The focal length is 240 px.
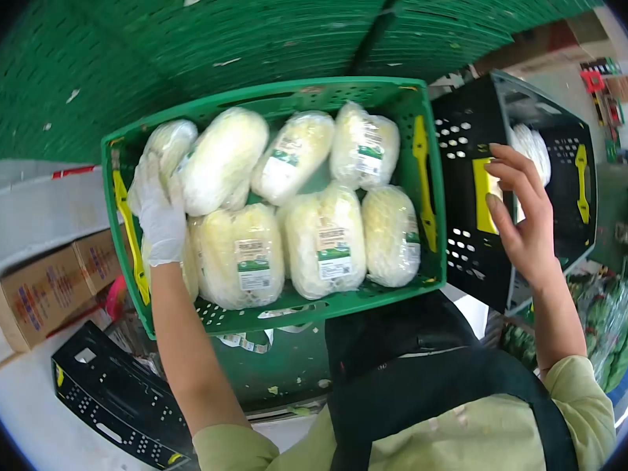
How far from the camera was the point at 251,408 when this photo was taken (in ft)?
4.56

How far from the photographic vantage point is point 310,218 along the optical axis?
1.286 ft

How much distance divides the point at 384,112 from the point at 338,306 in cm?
45.5

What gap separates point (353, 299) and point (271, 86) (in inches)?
15.78

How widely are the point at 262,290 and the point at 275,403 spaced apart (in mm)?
1516

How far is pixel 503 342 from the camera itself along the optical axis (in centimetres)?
143.0

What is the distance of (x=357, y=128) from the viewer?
46.3cm

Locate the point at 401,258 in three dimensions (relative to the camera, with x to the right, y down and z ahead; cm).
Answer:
(14.9, 4.0, 39.3)

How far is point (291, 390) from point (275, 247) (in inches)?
55.21

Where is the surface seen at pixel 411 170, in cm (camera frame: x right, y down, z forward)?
(20.6, -13.8, 47.2)

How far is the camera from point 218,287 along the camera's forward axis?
398mm

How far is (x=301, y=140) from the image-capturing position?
0.45 meters

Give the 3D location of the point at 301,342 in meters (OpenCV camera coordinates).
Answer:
(-0.076, 0.614, 1.296)

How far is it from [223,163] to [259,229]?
0.13 metres

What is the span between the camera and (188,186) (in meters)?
0.34

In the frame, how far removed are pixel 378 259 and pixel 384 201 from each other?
0.11 metres

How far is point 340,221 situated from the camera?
40.1 cm

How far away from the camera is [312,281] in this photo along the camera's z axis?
0.41 m
